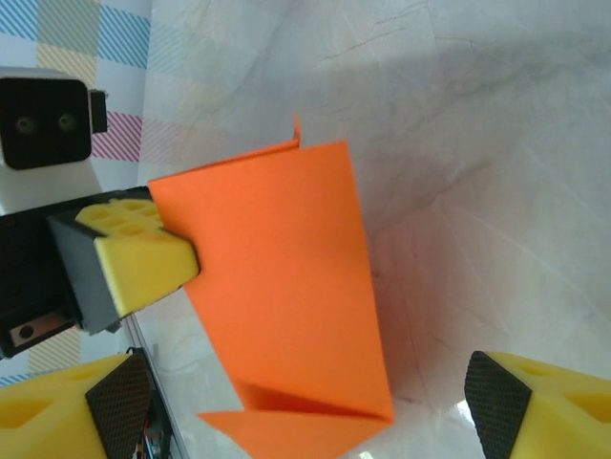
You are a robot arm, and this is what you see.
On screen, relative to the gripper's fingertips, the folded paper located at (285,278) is higher.
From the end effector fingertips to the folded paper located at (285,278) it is 46 millimeters.
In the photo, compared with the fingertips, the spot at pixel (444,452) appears lower.
